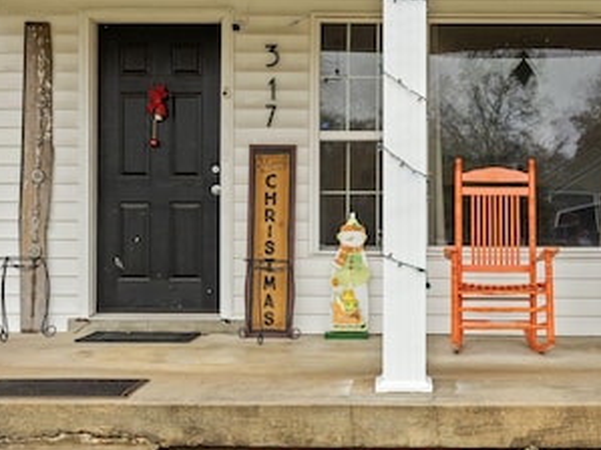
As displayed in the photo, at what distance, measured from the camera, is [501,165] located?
5202mm

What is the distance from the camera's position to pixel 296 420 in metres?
3.36

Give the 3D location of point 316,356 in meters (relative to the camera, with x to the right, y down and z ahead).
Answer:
(0.09, 0.71, 4.49)

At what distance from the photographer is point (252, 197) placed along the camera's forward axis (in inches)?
210

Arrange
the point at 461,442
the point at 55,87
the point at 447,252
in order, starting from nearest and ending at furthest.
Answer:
1. the point at 461,442
2. the point at 447,252
3. the point at 55,87

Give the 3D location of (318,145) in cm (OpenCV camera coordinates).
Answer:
(12, -51, 532)

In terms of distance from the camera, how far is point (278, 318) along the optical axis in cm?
523

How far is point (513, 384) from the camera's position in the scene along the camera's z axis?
365cm

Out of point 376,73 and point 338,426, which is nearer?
point 338,426

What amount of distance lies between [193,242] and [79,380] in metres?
1.65

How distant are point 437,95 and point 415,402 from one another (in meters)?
2.52

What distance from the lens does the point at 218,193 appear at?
17.7 feet

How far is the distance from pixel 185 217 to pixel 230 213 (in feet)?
1.04

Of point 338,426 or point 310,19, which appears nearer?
point 338,426

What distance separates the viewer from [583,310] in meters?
5.08

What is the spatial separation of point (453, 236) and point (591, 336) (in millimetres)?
1075

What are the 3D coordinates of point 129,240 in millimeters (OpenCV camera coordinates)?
(-1096, 96, 5526)

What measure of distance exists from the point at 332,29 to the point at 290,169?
958mm

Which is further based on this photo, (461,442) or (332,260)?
(332,260)

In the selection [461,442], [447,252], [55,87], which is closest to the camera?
[461,442]

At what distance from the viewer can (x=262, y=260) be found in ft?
17.3

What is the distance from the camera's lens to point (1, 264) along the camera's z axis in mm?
5517

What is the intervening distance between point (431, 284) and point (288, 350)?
1073 millimetres
